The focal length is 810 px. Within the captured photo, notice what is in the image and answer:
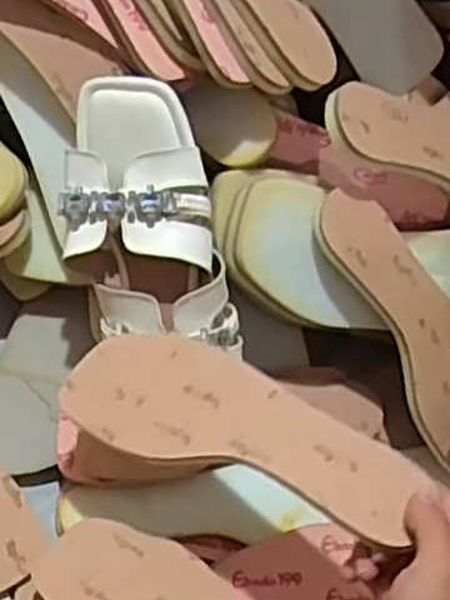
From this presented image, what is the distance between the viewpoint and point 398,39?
23.91 inches

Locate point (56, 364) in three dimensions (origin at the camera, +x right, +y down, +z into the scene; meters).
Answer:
(-0.132, 0.051, 0.626)

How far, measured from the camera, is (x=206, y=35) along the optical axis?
21.11 inches

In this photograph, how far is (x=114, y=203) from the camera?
1.765ft

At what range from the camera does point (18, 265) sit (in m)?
0.624

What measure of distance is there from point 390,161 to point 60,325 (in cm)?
27.7

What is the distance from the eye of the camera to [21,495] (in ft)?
1.843

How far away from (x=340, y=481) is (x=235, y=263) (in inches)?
6.93

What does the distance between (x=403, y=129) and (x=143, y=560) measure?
1.117 feet

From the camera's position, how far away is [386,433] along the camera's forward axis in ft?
2.161

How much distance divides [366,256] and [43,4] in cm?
27.9

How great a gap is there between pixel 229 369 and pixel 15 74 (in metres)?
0.276

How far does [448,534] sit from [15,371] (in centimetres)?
34.8

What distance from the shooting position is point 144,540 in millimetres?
525

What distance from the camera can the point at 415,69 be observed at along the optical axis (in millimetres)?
629

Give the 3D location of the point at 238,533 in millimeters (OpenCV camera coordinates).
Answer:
(10, 170, 581)

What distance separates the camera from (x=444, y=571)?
41.3 cm

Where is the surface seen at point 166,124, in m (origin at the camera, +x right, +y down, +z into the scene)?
(-0.040, -0.114, 0.550)
